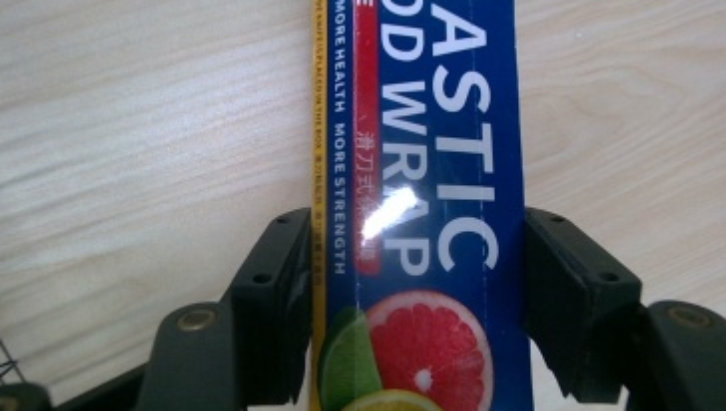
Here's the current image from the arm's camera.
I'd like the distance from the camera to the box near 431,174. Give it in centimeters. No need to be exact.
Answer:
I'd say 9 cm.
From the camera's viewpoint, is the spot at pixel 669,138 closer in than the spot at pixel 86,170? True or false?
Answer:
False
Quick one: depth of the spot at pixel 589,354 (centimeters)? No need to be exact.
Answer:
About 7 cm.
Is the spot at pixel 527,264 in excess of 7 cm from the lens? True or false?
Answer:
True
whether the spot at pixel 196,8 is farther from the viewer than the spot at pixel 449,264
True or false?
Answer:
True
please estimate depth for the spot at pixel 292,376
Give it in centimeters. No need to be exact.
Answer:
Its depth is about 8 cm.
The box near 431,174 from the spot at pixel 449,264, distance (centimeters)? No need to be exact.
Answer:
Best guess: 2 cm.
